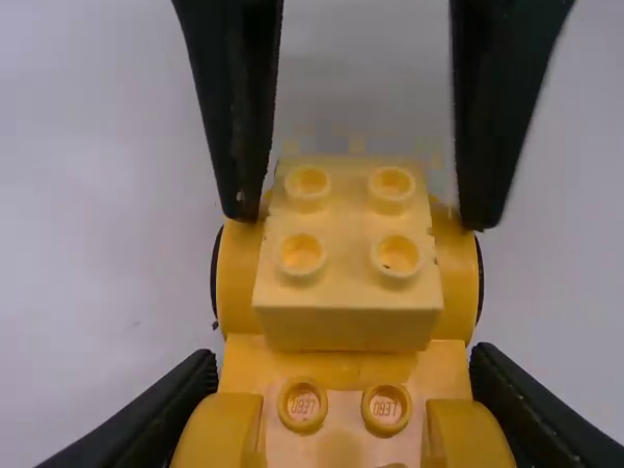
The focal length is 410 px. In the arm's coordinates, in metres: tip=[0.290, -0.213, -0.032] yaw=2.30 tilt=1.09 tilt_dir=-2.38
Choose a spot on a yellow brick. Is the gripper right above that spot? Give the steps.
Yellow brick: at (348, 282)
Where the gripper would land: (343, 369)
Gap right in the image ≈ 0.003 m
Gap up in the image ≈ 0.006 m
Image right, in the arm's axes = (cos(yaw), sin(yaw)) = (cos(2.30), sin(2.30)) = (-0.666, 0.746)
Image up, in the arm's axes = (-sin(yaw), cos(yaw)) = (-0.746, -0.666)
Move = gap right * image right + gap up * image up = 0.003 * (-0.666, 0.746) + 0.006 * (-0.746, -0.666) = (-0.006, -0.002) m
New position = tip + move = (0.290, -0.213) + (-0.006, -0.002) = (0.284, -0.215) m
Distance to move = sqrt((-0.006)^2 + (-0.002)^2) = 0.006 m
Lined up (within 0.02 m)? 0.006 < 0.02, so yes
